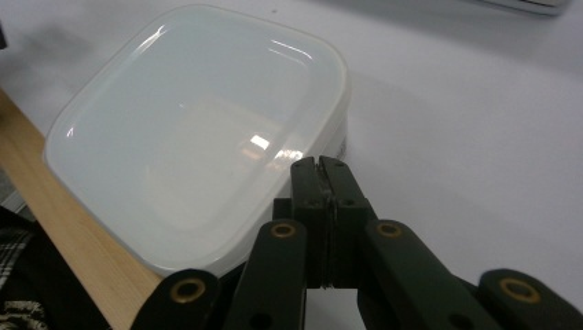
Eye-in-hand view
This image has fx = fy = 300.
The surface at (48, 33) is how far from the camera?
Close to 0.315 m.
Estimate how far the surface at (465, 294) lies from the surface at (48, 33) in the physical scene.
Around 0.422 m, point to point.
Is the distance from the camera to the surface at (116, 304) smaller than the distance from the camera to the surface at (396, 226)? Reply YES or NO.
NO
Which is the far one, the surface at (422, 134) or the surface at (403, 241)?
The surface at (422, 134).
